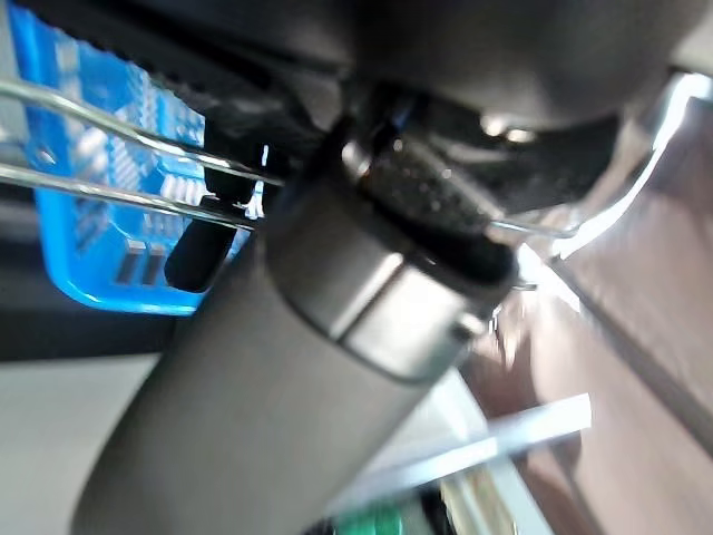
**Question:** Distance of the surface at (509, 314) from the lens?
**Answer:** around 1148 mm

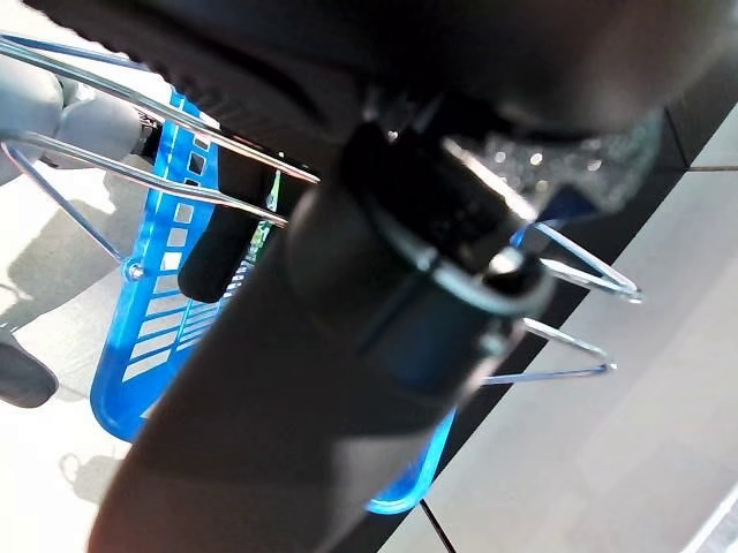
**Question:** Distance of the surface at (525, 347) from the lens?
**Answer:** around 587 mm

